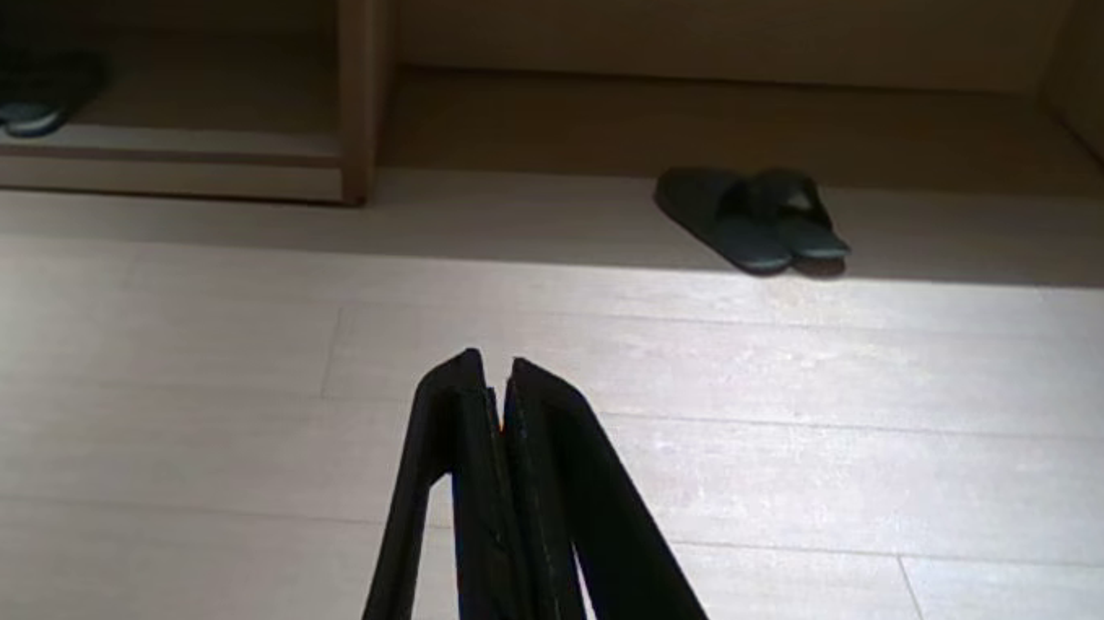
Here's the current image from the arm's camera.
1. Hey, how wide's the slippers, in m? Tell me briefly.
Something like 0.22 m.
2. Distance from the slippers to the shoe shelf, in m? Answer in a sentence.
I get 0.86 m.
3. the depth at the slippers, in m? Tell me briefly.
1.47 m.
